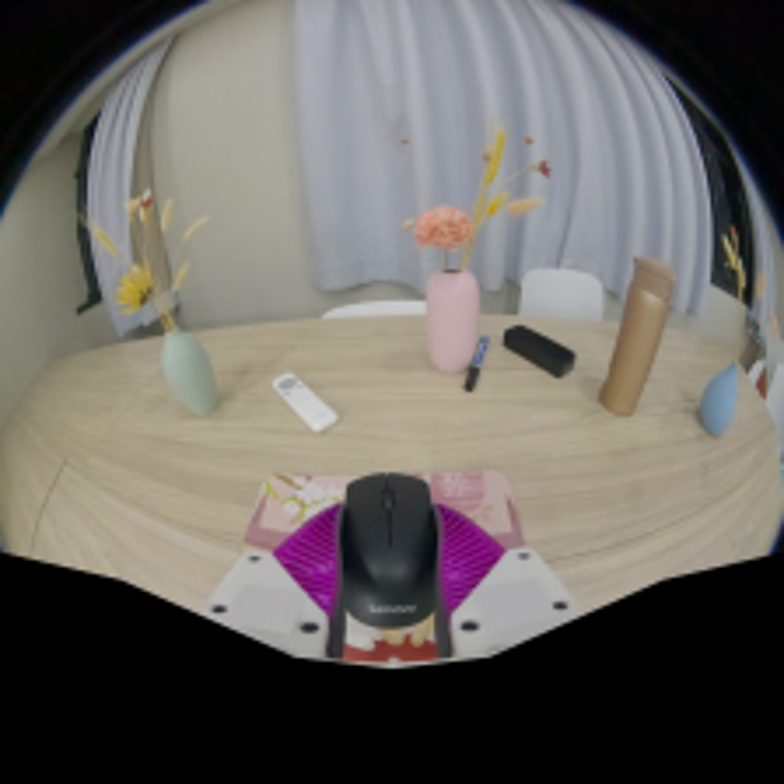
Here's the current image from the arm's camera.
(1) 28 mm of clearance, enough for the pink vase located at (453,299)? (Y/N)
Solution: N
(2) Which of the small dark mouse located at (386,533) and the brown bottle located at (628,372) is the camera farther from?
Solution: the brown bottle
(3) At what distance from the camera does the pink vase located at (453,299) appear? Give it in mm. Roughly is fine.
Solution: 363 mm
